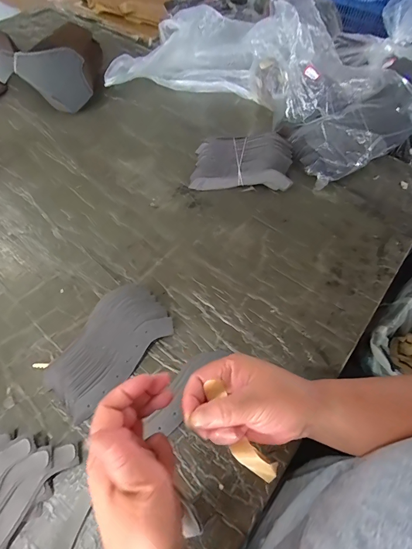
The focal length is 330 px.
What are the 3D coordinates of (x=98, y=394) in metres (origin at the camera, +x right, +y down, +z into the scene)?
(-0.133, 0.147, 0.401)

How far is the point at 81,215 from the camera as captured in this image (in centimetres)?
57.3

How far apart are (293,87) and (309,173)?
159 mm

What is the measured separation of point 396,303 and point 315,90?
0.41 meters

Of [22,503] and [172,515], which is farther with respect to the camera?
[22,503]

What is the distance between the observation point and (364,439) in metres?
0.29

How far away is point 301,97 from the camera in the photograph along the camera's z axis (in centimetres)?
59.9

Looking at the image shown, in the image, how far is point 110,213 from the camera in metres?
0.57

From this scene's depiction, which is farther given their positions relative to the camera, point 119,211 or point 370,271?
point 119,211

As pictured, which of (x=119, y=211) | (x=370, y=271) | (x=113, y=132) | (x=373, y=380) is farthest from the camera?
(x=113, y=132)

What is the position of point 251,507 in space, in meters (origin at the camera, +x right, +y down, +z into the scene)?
(0.048, 0.248, 0.346)

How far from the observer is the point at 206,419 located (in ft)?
0.84

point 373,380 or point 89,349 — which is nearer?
point 373,380

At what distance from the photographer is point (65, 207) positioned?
58.4 cm

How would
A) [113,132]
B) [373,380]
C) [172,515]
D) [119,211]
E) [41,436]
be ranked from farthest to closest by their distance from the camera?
1. [113,132]
2. [119,211]
3. [41,436]
4. [373,380]
5. [172,515]

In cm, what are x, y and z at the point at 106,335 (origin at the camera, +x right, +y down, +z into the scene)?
(-13.3, 8.1, 43.4)

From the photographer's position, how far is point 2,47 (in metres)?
0.68

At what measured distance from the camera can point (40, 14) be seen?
1044 millimetres

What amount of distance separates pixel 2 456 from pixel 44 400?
70 mm

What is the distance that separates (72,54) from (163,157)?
1.032 feet

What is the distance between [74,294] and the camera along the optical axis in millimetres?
490

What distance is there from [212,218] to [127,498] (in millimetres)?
445
